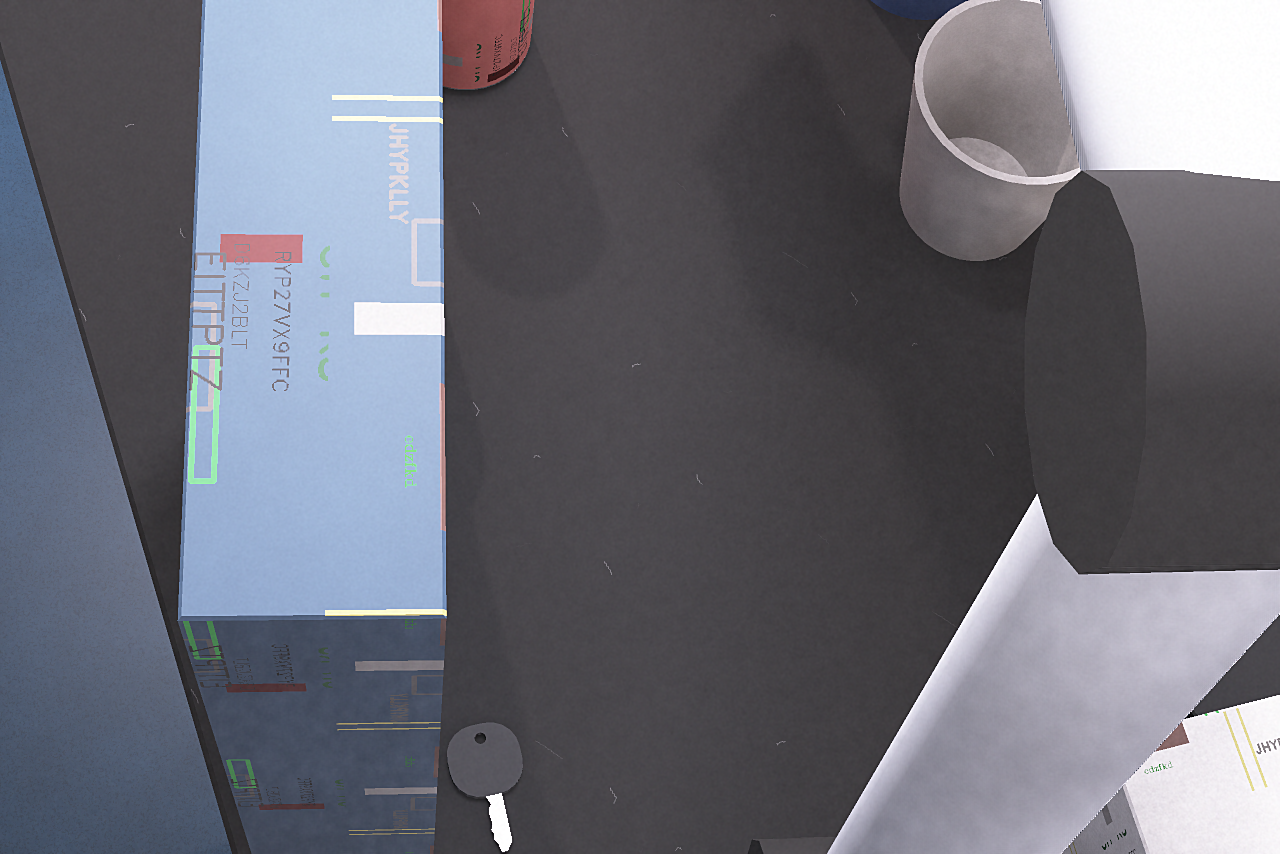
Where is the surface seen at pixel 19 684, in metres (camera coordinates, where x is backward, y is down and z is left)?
(-1.451, 0.167, 0.403)

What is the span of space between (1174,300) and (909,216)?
60.5 cm

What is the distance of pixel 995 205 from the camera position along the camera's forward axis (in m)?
0.816

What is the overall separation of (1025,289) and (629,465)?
17.4 cm

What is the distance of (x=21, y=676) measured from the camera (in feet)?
4.767

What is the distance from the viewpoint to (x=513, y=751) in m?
0.781

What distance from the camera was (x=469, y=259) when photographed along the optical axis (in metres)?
0.855

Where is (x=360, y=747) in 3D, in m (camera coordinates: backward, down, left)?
(-0.571, 0.082, 0.071)

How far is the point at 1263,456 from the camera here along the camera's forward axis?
276mm

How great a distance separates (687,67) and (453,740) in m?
0.291

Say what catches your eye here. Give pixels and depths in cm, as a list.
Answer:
- key (487, 770): 77.8 cm

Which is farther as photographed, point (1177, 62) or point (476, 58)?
point (476, 58)

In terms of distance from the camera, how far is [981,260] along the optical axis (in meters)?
0.876

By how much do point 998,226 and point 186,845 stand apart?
0.799m

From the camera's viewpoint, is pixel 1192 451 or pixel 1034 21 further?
pixel 1034 21

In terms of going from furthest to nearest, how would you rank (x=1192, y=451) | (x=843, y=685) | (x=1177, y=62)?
(x=843, y=685), (x=1177, y=62), (x=1192, y=451)

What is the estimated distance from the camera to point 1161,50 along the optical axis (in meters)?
0.306

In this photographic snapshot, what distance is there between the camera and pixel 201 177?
0.504m
